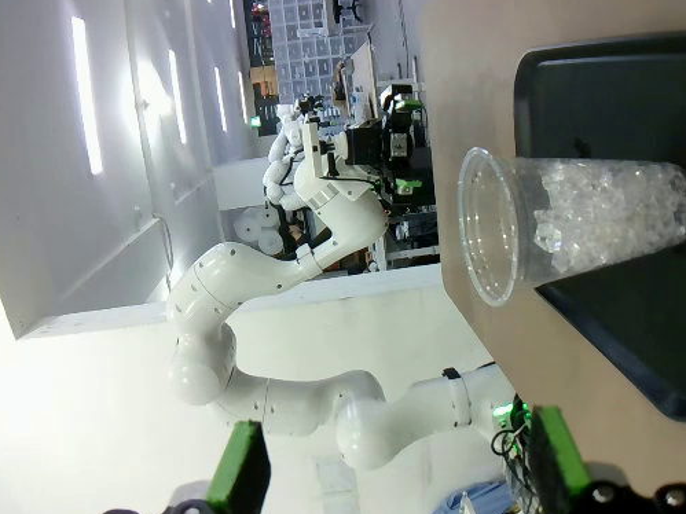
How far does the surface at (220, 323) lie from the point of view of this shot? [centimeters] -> 82.7
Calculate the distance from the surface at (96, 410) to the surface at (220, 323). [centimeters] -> 167.4
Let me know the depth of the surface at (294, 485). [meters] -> 2.256
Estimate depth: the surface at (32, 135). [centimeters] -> 237.5
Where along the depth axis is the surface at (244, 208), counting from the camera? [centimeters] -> 656.7
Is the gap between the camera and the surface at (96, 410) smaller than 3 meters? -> yes
